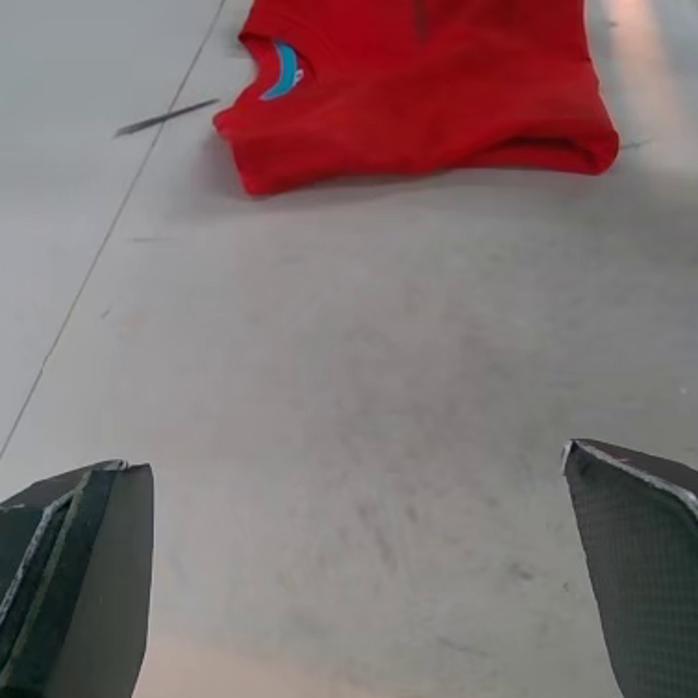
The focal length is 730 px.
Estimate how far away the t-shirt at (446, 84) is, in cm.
44.7
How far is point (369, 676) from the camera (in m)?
0.23
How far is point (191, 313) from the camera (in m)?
0.35
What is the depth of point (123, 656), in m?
0.08
